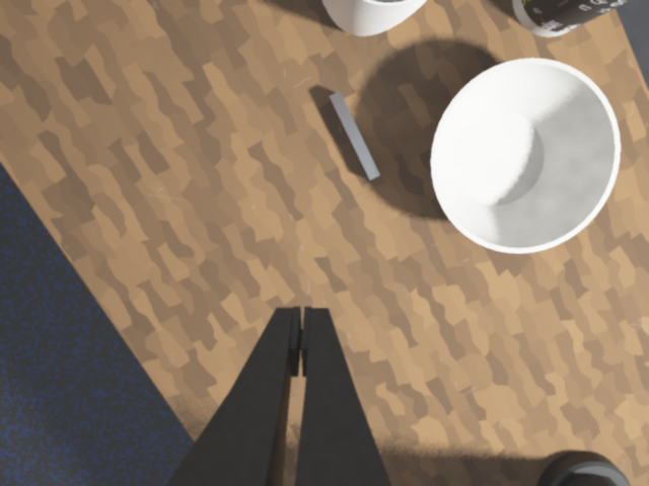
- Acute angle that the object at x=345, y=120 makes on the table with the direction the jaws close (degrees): 63°
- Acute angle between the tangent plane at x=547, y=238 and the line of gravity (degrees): 17°
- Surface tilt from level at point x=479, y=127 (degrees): 0°
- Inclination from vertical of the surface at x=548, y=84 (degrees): 28°
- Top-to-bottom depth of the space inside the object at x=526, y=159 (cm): 5 cm
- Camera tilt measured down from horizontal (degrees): 80°
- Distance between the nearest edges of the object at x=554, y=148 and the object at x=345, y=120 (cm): 5 cm
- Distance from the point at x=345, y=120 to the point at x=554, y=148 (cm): 18 cm
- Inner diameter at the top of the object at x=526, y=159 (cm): 14 cm
